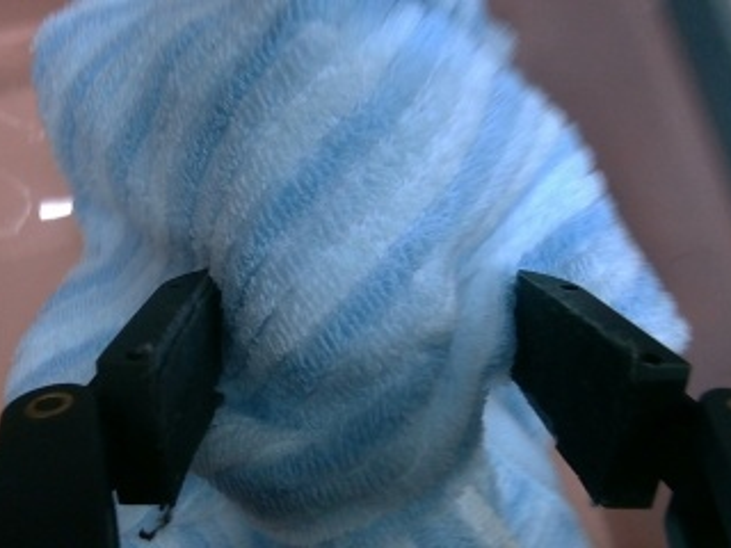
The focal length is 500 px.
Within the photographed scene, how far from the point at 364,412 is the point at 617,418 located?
3.6 centimetres

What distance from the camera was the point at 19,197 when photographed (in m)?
0.144

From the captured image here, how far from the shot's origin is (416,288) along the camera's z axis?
80 mm

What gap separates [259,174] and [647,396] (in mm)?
65

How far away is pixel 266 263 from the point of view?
80 mm

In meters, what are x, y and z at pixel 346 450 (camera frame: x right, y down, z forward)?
(-0.003, 0.028, 0.079)

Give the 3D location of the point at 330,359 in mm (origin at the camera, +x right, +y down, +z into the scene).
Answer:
(-6, 13, 78)

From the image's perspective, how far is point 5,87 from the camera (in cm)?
14.7

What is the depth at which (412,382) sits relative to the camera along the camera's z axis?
81 mm

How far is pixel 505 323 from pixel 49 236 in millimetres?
136

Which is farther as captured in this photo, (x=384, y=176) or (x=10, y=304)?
(x=10, y=304)

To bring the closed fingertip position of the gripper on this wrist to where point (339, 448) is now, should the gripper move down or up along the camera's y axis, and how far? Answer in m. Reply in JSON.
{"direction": "down", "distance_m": 0.022}

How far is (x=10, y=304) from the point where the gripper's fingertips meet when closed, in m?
0.111

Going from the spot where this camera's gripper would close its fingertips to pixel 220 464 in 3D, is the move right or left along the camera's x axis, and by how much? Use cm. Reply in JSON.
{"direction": "left", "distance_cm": 2.4}

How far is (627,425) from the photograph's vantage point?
0.070m

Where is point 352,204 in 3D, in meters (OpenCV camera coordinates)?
(-0.002, -0.011, 0.081)

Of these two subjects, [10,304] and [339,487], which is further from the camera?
[10,304]

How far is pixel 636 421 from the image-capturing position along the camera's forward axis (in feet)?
0.230

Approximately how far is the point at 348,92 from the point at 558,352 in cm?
5.4

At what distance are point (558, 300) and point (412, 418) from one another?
0.030 metres

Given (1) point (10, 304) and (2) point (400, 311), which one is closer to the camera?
(2) point (400, 311)

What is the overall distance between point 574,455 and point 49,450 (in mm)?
74

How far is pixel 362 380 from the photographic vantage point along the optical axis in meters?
0.079

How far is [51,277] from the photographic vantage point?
144 mm

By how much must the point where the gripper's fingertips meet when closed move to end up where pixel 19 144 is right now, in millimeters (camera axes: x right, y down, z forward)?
(-110, -47, 33)
